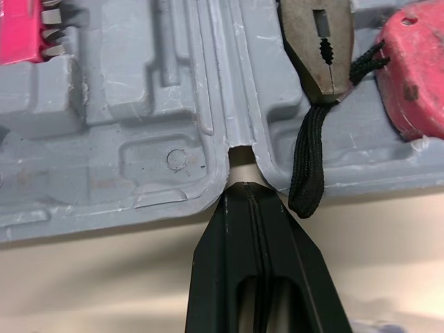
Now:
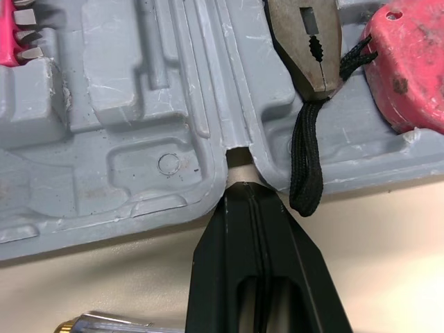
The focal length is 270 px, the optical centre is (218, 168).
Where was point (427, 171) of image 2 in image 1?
moved
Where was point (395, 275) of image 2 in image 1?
out of view
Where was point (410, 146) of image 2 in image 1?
moved
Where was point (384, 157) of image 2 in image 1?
moved
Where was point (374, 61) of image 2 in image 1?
moved
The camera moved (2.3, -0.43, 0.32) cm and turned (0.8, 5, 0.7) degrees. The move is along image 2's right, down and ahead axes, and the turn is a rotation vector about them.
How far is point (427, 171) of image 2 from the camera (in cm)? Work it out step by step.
In image 1: it moved, so can't triangulate
Depth ~ 8.5 cm
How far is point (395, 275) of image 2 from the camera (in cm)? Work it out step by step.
In image 1: out of view, so can't triangulate
Depth ~ 10.2 cm
